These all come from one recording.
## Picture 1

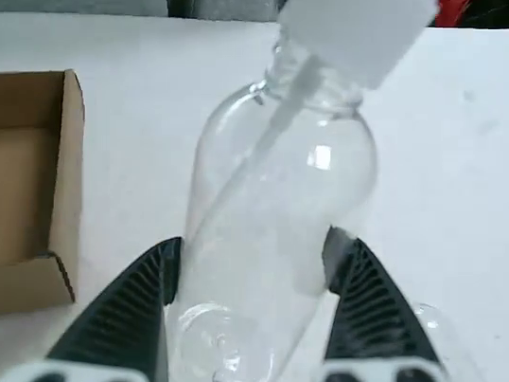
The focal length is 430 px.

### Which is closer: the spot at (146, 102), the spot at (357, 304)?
spot at (357, 304)

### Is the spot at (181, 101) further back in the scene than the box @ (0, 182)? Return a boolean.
true

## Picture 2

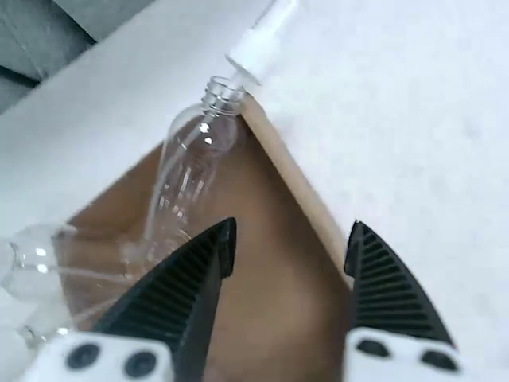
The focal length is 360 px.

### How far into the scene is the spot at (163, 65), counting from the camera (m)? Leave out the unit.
0.302

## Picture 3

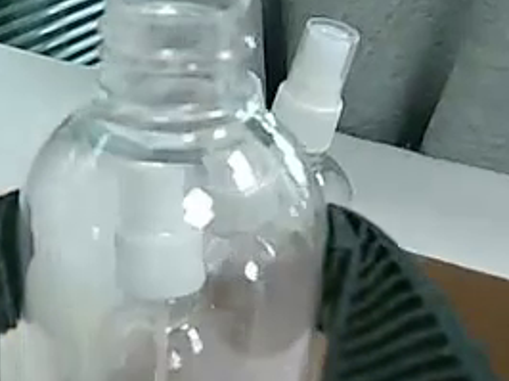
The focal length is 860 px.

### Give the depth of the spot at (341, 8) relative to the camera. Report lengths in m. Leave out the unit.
0.515

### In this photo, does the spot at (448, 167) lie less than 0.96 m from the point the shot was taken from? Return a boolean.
true

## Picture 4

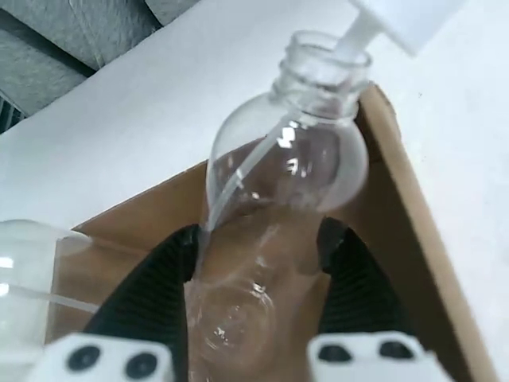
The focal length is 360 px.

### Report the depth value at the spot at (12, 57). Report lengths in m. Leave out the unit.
0.317

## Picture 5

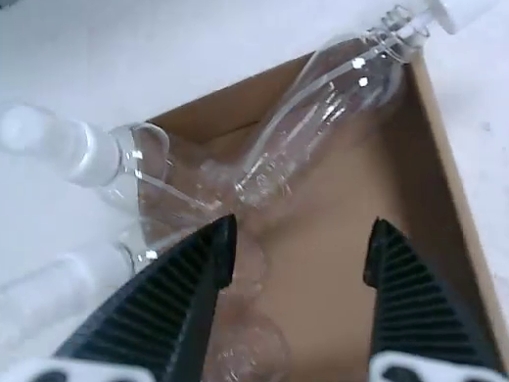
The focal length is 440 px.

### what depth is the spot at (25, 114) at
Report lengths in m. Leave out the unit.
0.142

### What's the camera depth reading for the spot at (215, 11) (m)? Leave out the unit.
0.305

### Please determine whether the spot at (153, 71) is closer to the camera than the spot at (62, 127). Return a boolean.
false

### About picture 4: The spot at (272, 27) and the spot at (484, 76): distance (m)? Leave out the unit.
0.132

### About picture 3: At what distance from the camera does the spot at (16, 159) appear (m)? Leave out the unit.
0.514

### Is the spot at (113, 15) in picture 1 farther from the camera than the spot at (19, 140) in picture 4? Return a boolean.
true

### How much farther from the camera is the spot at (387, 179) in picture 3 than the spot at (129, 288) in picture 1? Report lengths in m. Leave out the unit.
0.411

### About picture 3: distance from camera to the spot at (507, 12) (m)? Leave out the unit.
0.464

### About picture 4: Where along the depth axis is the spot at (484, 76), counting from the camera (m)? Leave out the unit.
0.151

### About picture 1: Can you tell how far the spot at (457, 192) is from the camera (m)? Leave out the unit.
0.346

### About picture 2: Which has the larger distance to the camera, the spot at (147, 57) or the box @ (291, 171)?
spot at (147, 57)

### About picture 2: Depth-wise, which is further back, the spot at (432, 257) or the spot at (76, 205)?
spot at (76, 205)

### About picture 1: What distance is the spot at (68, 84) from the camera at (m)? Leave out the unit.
0.279

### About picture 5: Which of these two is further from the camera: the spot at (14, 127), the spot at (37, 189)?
spot at (37, 189)

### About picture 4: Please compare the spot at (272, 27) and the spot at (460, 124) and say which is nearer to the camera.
spot at (460, 124)

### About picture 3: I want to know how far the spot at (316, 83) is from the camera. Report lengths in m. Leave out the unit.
0.294

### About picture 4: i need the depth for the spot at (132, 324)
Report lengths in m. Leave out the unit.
0.085

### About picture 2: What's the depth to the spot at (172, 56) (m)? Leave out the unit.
0.301

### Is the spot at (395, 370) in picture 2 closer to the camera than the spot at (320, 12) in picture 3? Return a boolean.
true

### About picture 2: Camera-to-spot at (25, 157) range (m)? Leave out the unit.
0.349

